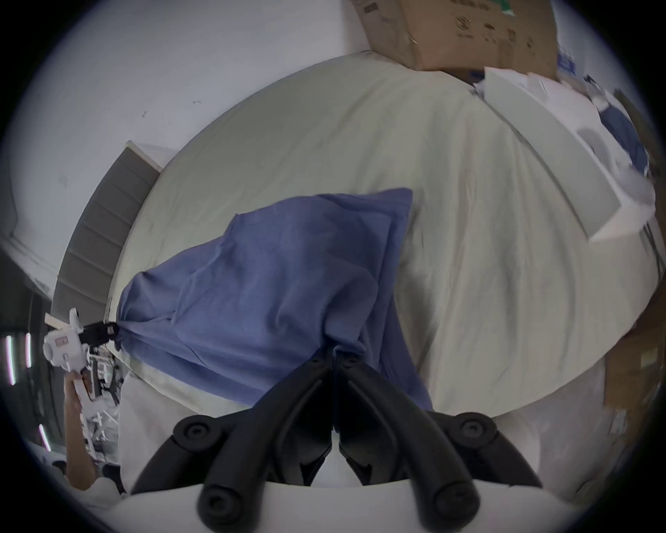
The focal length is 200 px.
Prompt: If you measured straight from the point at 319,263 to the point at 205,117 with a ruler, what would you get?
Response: around 1.296 metres

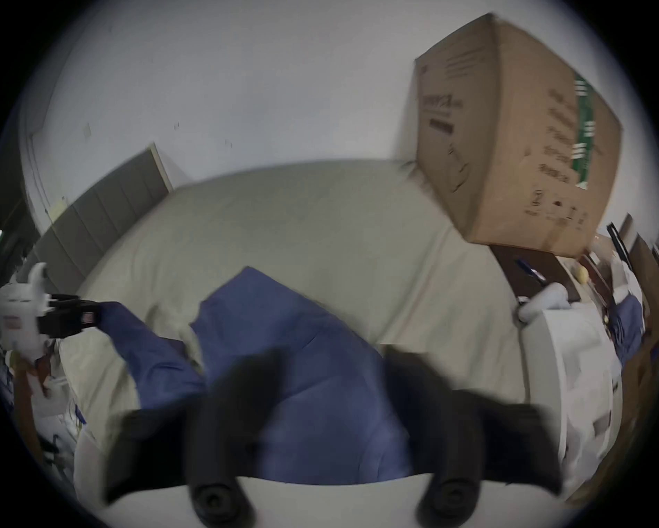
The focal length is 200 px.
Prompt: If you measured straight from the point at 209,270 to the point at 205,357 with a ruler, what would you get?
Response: around 0.206 metres

